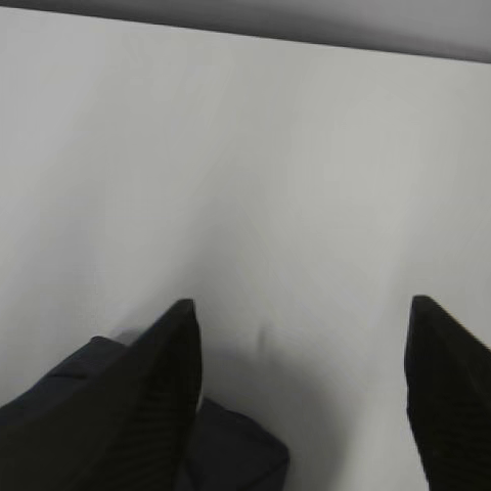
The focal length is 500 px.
you're the gripper. is the lunch bag at (240, 450) less than 8.6cm from your fingertips?
No.
